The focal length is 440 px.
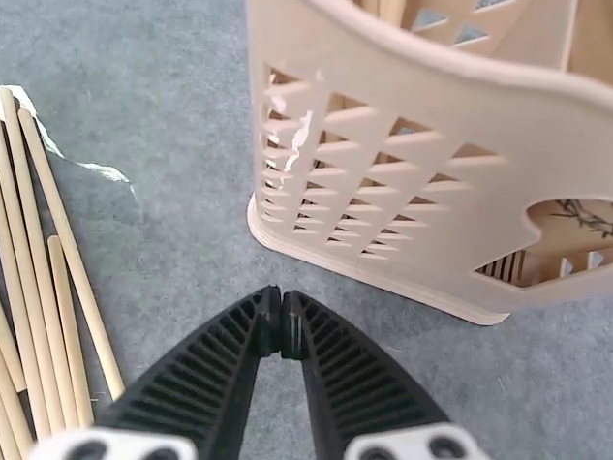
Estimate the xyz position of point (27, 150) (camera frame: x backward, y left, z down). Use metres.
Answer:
(-0.224, 0.140, -0.040)

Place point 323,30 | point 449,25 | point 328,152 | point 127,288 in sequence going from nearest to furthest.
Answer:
point 323,30 → point 328,152 → point 449,25 → point 127,288

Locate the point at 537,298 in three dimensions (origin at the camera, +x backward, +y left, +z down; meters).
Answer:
(-0.170, -0.091, 0.027)

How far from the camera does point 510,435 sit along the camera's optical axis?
0.678 ft

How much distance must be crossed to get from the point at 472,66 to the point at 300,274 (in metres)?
0.16

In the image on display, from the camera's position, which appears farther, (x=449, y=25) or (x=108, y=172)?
(x=108, y=172)

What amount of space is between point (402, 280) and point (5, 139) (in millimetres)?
210

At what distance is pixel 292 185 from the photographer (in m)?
0.15

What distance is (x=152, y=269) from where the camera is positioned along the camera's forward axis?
0.696 ft

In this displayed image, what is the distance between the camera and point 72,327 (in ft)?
0.65

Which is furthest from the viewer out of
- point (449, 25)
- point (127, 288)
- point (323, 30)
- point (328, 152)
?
point (127, 288)

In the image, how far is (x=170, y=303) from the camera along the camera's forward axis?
0.21 meters

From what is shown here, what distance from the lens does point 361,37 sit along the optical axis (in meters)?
0.08

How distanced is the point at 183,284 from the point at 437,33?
6.05 inches

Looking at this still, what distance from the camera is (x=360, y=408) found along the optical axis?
0.274 ft

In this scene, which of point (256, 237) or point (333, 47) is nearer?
point (333, 47)

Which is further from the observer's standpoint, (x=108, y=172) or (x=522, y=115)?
(x=108, y=172)

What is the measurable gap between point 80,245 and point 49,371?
0.06 meters

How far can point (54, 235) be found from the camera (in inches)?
8.34

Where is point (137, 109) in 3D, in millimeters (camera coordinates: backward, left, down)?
(-238, 91, -65)

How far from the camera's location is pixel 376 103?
9.4 cm

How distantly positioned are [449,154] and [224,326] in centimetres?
7.0

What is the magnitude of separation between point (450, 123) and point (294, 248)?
134 millimetres
